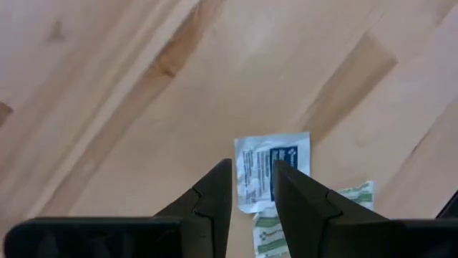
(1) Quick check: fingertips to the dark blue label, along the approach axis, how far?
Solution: 45 millimeters.
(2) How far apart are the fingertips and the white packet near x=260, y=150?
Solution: 43 millimeters.
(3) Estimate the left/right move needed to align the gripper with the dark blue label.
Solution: Right by 27 millimeters.
